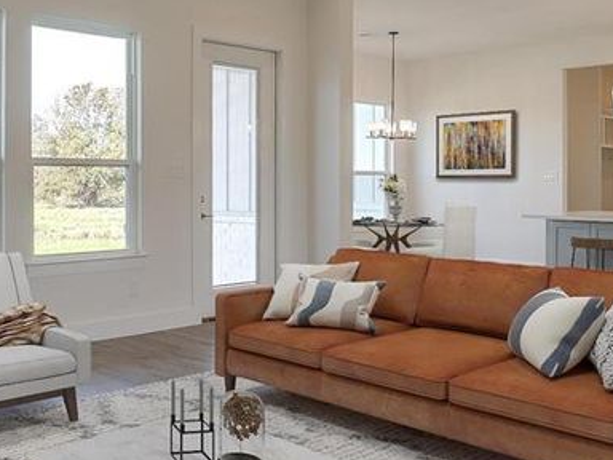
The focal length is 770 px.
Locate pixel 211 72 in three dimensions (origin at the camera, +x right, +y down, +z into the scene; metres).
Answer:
(-0.82, -1.38, 6.72)

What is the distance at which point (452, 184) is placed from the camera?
10.7 metres

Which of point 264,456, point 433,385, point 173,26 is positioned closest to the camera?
point 264,456

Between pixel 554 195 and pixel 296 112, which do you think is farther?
pixel 554 195

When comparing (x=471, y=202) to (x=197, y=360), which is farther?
(x=471, y=202)

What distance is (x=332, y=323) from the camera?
4.12 meters

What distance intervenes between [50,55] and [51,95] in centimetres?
30

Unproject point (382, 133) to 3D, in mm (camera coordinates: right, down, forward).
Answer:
(971, -1229, 9619)

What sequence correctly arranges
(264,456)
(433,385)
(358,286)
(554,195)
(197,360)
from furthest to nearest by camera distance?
(554,195) > (197,360) > (358,286) > (433,385) > (264,456)

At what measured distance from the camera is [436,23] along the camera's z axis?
27.9ft

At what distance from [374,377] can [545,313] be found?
32.5 inches

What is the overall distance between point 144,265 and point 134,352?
0.94 m

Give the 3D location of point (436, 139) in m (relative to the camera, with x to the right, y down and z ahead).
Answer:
(1.89, -1.31, 10.90)

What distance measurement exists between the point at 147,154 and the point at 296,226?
1574 millimetres

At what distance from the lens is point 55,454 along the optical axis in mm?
2767

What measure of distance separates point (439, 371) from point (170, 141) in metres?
3.80

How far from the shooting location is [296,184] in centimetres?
716

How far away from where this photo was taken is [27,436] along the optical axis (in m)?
3.82

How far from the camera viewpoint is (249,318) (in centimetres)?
444

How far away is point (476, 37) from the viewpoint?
30.5 ft

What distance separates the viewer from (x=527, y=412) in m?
2.91

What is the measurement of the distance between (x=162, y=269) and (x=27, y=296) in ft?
6.63

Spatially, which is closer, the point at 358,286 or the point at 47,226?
the point at 358,286
